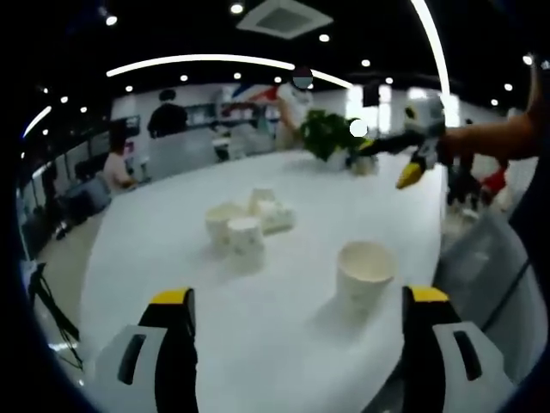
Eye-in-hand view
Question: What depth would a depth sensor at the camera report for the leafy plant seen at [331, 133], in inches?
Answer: About 29.0 inches

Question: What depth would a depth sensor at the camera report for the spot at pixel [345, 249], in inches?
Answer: About 8.3 inches

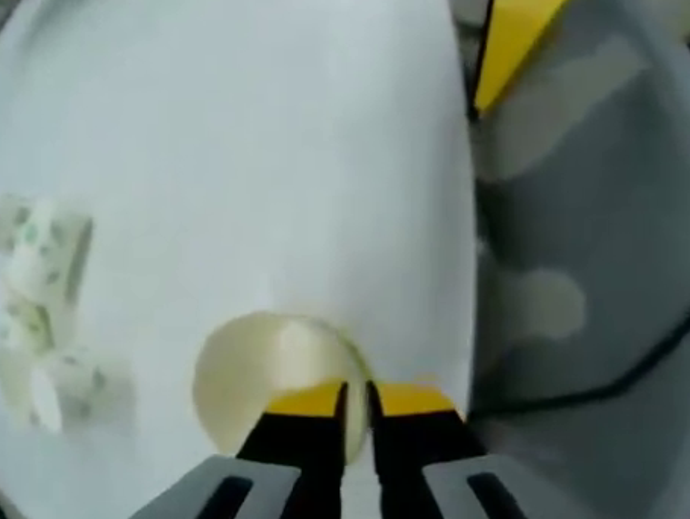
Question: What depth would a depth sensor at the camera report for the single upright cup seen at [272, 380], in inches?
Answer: About 4.0 inches

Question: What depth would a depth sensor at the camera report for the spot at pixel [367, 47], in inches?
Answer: About 8.9 inches

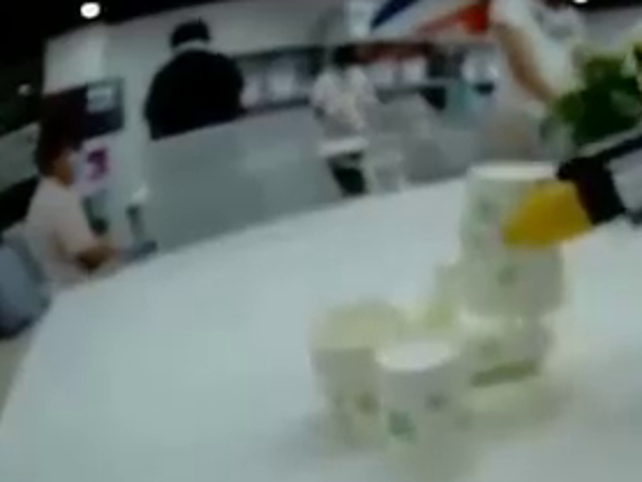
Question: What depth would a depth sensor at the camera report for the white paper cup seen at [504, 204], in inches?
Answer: About 10.1 inches

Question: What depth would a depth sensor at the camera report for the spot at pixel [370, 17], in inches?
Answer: About 203.2 inches

